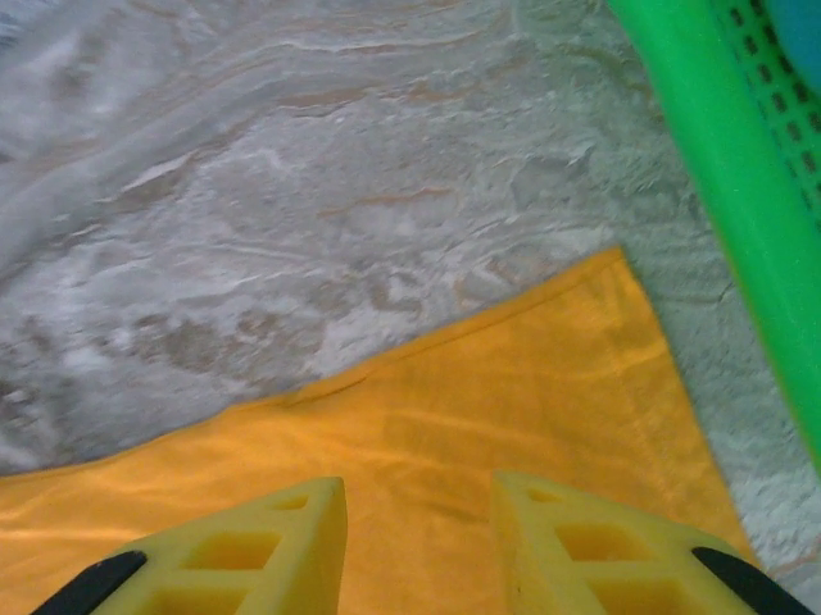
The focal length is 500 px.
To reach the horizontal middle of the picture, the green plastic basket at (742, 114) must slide left.
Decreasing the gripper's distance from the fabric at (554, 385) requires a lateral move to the right.
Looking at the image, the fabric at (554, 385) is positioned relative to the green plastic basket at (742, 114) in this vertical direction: down.
